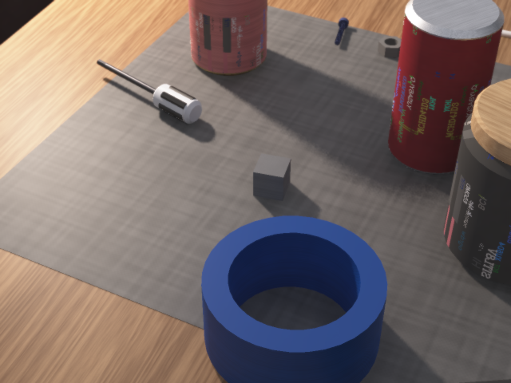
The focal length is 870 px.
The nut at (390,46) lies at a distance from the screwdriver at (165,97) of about 21 cm.
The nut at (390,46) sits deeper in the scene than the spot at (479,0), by 17 cm.
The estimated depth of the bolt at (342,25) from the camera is 79 cm.
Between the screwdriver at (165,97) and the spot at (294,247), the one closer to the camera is the spot at (294,247).
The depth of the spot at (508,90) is 53 cm.
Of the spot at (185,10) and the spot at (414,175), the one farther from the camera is the spot at (185,10).
